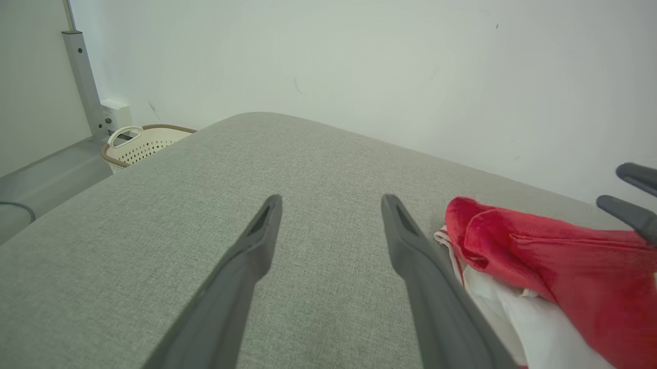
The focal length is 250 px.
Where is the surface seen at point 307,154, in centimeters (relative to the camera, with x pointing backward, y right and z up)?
(-34.3, -2.4, 3.2)

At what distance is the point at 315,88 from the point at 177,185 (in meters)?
0.43

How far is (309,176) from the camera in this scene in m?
0.30

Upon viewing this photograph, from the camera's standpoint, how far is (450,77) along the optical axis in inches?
20.75

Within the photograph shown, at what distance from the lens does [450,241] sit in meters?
0.23

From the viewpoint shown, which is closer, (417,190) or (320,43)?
(417,190)

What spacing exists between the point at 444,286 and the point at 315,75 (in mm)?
591

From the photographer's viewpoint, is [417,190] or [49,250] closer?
[49,250]

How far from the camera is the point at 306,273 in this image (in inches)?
7.68

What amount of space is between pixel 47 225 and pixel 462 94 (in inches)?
26.33

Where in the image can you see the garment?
[539,251]

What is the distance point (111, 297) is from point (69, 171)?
73.2 cm

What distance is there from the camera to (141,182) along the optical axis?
26.0 centimetres

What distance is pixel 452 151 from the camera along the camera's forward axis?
0.60m

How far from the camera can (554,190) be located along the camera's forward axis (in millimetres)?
582

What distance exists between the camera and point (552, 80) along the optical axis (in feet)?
1.60

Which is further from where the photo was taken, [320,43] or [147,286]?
[320,43]

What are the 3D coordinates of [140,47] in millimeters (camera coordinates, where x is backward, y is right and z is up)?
(-649, -491, 348)
